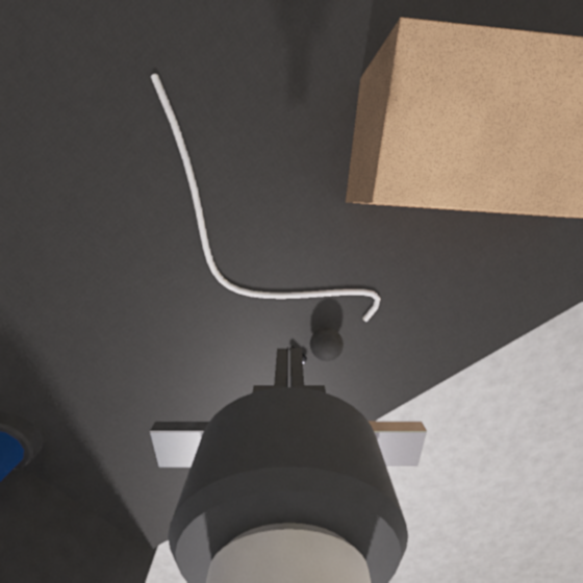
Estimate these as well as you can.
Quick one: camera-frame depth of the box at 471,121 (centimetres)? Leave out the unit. 20
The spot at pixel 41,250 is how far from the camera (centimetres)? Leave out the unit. 31
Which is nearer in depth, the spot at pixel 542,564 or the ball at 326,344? ball at 326,344
